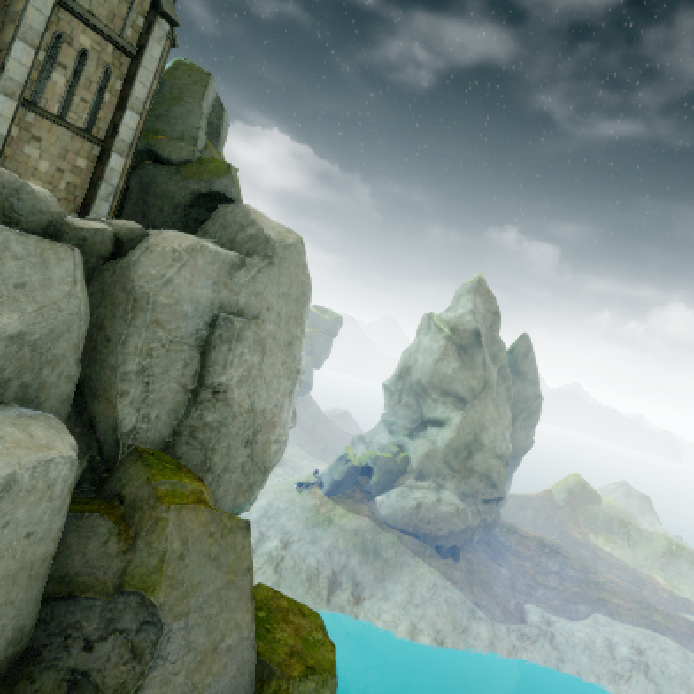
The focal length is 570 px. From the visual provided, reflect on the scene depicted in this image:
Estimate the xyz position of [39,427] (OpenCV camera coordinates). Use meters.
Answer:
(-6.94, 1.74, 14.59)

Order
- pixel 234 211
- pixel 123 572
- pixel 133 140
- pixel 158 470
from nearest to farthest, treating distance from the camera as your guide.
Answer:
pixel 123 572
pixel 158 470
pixel 133 140
pixel 234 211

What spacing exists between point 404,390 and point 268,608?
49695mm

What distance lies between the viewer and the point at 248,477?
21.6 metres

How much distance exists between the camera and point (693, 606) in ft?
204

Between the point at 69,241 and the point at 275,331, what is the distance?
7438mm

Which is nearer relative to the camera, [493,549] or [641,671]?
[641,671]

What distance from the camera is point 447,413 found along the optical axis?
63297mm

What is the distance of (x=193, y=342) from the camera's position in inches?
767

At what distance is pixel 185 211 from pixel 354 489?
41208 mm

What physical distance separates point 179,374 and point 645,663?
159 ft

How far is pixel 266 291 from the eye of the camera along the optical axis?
21.2 metres

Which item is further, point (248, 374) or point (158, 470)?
point (248, 374)

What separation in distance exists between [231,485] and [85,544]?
18.6ft

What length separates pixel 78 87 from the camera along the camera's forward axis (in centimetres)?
1948

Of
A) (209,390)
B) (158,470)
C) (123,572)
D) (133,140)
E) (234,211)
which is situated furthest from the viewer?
(234,211)

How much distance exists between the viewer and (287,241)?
22396 millimetres

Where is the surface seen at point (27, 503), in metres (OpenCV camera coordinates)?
(-6.50, 3.15, 13.38)

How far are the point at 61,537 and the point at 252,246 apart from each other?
11.2 meters

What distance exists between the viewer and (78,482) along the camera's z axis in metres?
17.6

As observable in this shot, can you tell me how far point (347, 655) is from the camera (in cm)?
4462

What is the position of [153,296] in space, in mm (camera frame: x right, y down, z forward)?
(-5562, -1597, 17649)

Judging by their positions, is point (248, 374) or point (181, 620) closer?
point (181, 620)
